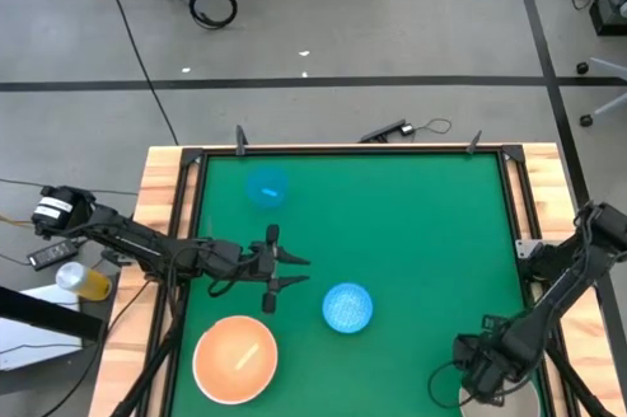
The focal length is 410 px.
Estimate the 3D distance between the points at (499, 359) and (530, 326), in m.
0.09
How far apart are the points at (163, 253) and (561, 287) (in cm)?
71.4
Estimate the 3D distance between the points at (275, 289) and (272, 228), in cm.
12.9
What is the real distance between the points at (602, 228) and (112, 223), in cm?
84.1
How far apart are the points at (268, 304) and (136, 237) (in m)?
0.28
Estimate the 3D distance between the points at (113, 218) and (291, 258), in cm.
34.6
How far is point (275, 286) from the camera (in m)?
0.84
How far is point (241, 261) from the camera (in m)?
0.84
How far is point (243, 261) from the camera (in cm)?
83.7
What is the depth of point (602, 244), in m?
0.69
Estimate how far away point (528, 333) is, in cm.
66.9
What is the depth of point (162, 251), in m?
0.78
